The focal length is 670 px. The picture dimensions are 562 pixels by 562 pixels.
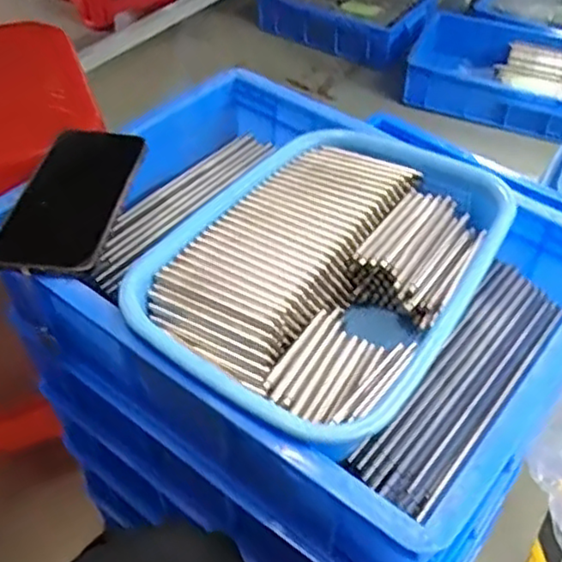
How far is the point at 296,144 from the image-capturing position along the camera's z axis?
584mm

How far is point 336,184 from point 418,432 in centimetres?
21.8

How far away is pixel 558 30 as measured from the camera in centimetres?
161.7

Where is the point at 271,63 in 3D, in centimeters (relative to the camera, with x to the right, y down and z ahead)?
(-2.4, -57.0, 177.7)

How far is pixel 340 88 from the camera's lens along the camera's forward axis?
5.671ft

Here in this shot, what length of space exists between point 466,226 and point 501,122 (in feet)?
3.548

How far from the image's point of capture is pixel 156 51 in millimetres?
1605

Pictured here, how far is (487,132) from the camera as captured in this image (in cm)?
153.7

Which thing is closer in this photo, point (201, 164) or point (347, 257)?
point (347, 257)

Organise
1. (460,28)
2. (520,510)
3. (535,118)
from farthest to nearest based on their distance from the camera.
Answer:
(460,28)
(535,118)
(520,510)

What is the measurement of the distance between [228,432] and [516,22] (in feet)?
5.000

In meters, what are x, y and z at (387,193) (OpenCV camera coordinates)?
(0.087, -0.072, 0.550)

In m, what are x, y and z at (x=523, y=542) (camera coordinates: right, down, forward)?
(0.307, 0.331, 0.842)

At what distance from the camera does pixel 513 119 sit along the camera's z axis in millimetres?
1493

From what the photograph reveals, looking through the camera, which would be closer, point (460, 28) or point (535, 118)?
point (535, 118)

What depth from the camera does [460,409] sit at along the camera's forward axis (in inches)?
18.62

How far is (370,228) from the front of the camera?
21.09 inches

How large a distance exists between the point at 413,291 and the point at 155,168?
271 millimetres

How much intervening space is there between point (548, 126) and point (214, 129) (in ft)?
3.499

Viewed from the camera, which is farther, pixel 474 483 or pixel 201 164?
pixel 201 164

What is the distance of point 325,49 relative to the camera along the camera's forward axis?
69.85 inches

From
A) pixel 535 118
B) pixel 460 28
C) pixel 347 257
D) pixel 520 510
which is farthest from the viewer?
pixel 460 28

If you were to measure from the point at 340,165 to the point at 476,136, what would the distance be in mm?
1082
